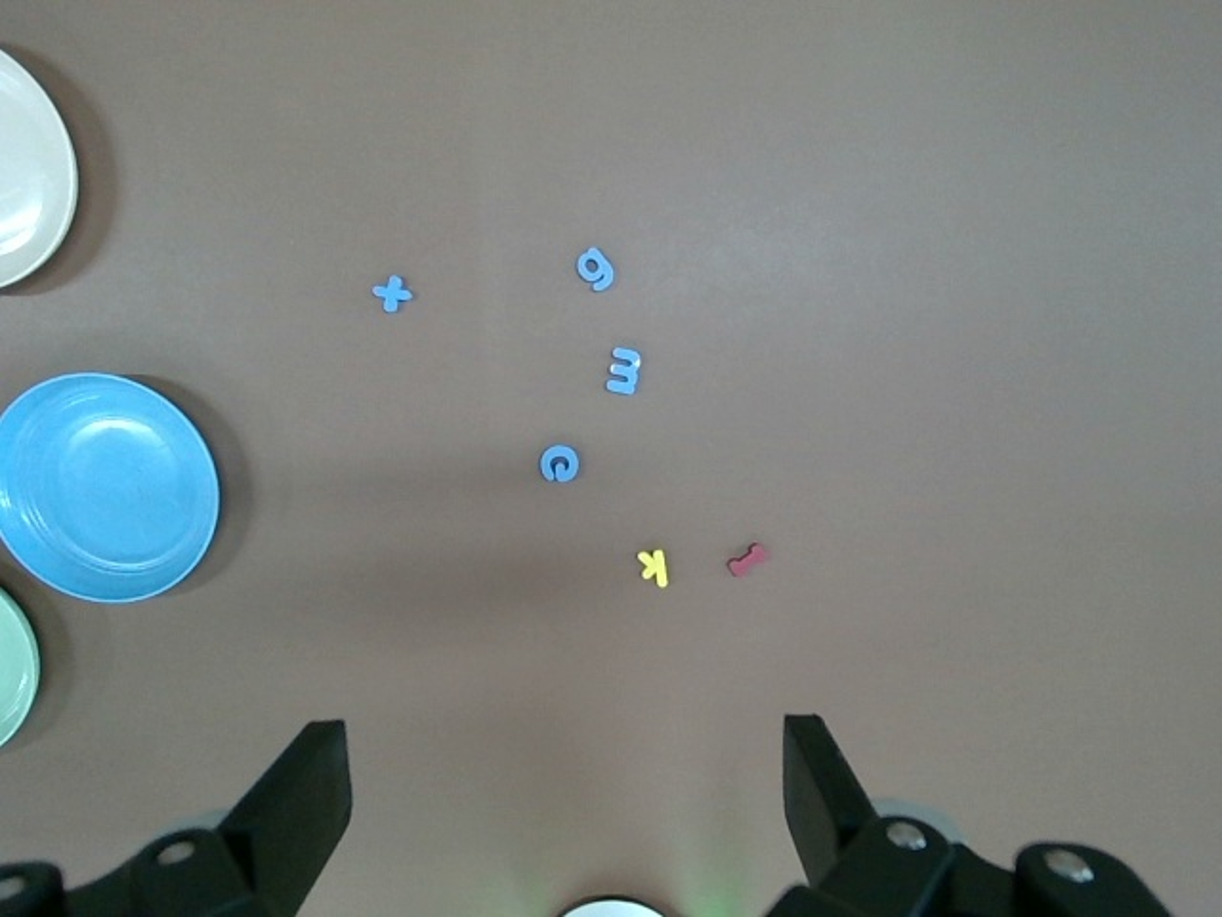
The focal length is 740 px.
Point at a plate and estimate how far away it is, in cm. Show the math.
Pixel: (107, 472)
Endpoints: (109, 375), (109, 600)
Span in pixels = 600 - 375 = 225 px
Actual span: about 19.6 cm
Distance from the camera = focal length * actual span / span in pixels = 740 * 19.6 / 225 = 64.5 cm
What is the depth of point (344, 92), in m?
0.590
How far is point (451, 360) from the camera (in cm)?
62.4
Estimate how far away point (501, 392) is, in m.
0.628
